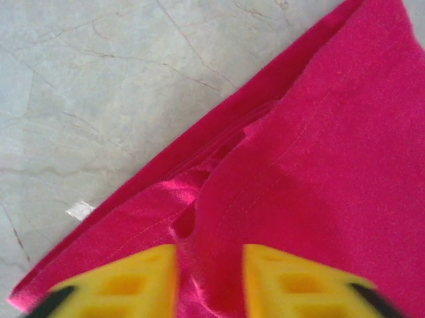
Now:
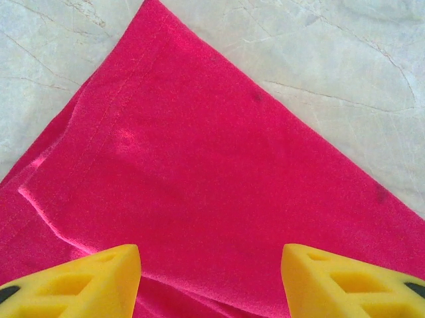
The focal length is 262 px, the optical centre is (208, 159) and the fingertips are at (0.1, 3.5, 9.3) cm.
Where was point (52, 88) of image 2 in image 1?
[197, 84]
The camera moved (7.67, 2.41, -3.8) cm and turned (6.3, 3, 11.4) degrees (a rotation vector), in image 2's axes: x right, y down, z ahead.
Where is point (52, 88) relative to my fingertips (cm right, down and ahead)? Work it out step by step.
Same point in image 1: (197, 84)
Lens distortion: small
Corrected for the turn = (197, 84) rotated by (-6.3, -3, -11.4) degrees = (172, 119)
Shift in x = 172 − 52 = 120 px
Pixels from centre = 172 − 208 = -36 px
Depth = (focal length × move right − pixels from centre × move ahead) ÷ shift = (262 × 7.67 − (-36) × (-3.8)) ÷ 120 = (2009.54 − 136.8) ÷ 120 = 1872.74 ÷ 120 = 15.6 cm
Right of the camera ≈ -9.5 cm
Down from the camera ≈ -4.3 cm
Offset = (right, down, depth) − fingertips = (-9.5, -4.3, 15.6) − (0.1, 3.5, 9.3) = (-9.6, -7.8, 6.3) cm
If I closed now, would that point be between the fingertips? no
